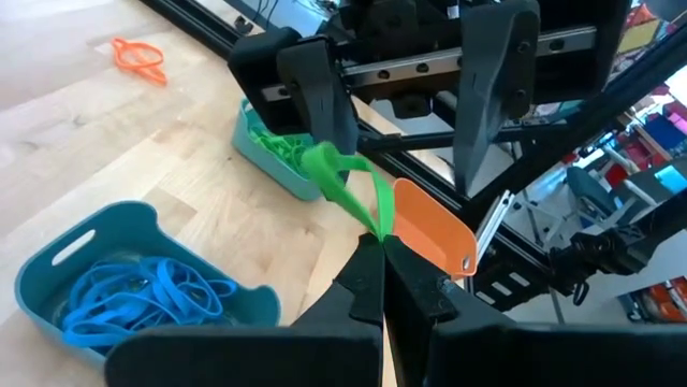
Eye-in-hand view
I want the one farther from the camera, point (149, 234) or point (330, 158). Point (149, 234)
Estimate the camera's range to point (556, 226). 124.7 inches
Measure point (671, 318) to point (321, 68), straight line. 154.6 inches
